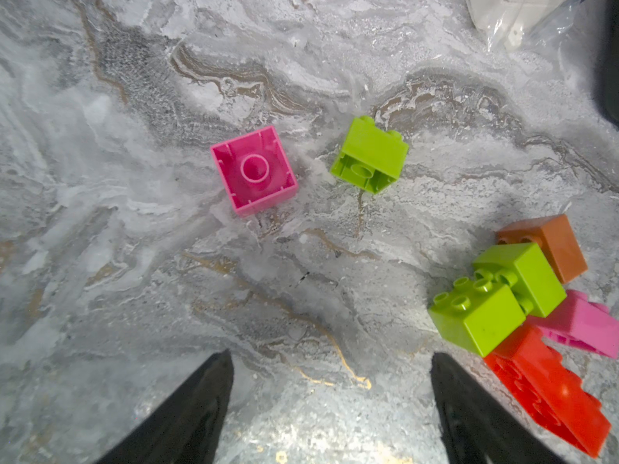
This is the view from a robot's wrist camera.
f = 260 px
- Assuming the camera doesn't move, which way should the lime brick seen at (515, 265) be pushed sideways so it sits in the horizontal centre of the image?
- Left
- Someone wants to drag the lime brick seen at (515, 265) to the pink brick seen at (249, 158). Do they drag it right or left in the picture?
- Left
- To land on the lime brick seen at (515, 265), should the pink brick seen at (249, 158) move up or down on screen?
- Down
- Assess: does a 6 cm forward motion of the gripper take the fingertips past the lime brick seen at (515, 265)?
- Yes
